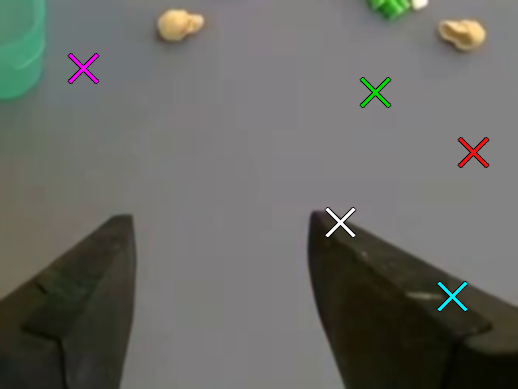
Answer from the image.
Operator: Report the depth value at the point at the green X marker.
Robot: 29.2 cm from the camera.
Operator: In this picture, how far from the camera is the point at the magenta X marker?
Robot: The camera is 24.6 cm from the point at the magenta X marker.
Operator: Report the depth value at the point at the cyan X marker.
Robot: I'd say 7.6 cm.
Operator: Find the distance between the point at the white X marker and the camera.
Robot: Depth: 10.5 cm.
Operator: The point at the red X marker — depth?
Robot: Maybe 30.3 cm.
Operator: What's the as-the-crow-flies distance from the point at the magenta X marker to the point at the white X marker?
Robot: They're about 18.9 cm apart.
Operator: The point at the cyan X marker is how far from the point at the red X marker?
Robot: About 24.7 cm apart.
